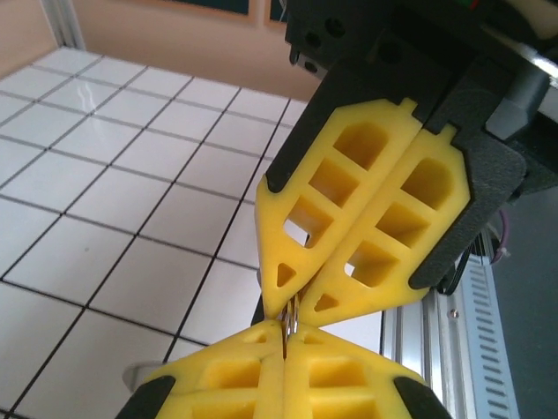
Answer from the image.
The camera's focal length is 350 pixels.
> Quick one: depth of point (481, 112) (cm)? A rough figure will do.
Point (481, 112) sits about 8cm away.
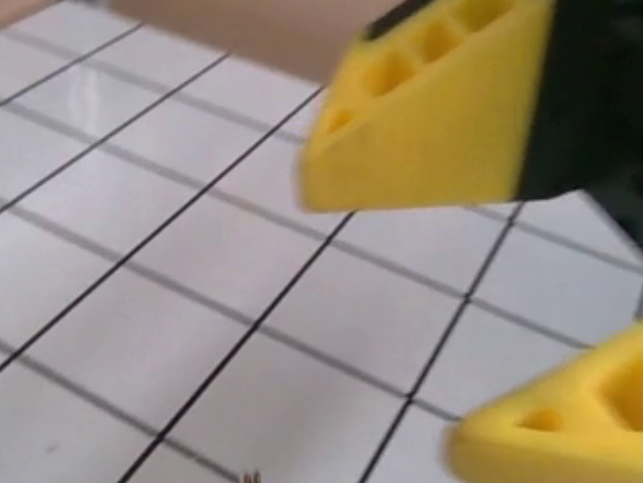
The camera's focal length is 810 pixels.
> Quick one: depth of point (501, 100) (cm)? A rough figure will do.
Point (501, 100) sits about 18cm away.
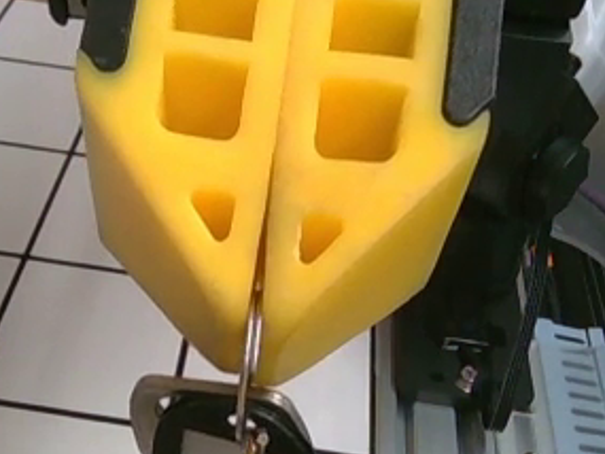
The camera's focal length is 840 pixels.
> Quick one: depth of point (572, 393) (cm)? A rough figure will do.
Point (572, 393) sits about 45cm away.
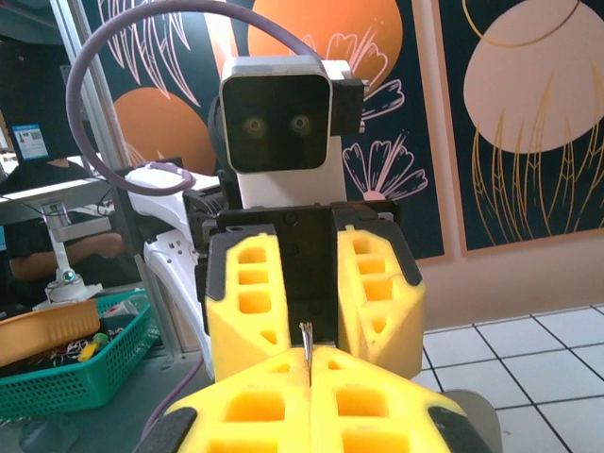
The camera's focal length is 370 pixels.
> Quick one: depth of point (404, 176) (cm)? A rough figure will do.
Point (404, 176) sits about 69cm away.
